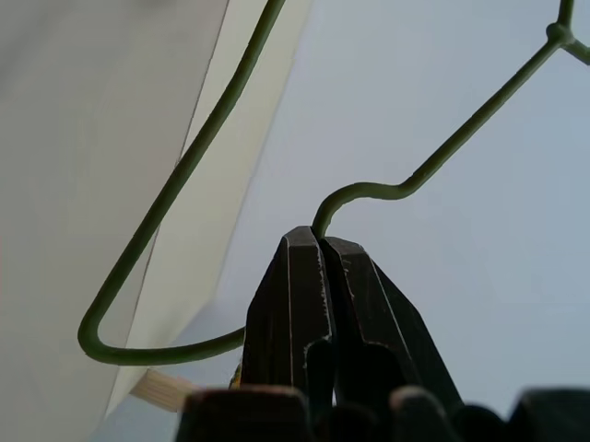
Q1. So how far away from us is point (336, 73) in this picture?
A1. 0.614 m.

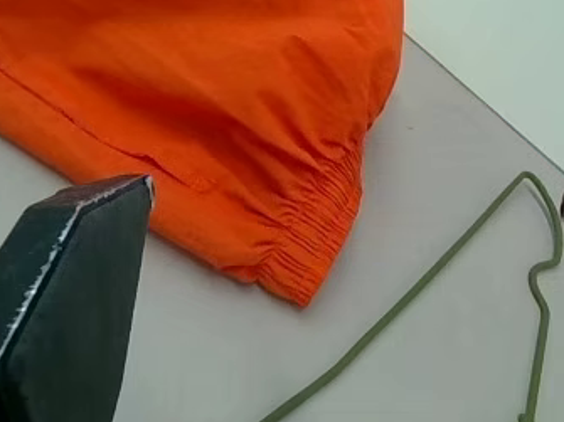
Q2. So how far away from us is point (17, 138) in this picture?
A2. 0.237 m.

